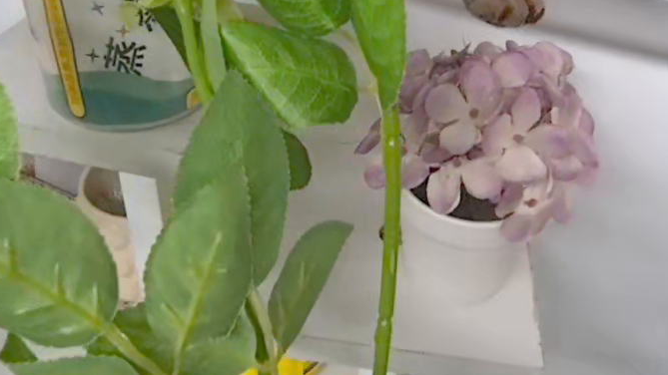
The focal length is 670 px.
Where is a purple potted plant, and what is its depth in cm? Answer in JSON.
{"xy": [499, 126], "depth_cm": 26.7}
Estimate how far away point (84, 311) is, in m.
0.18
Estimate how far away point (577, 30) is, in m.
0.37
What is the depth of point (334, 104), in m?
0.19
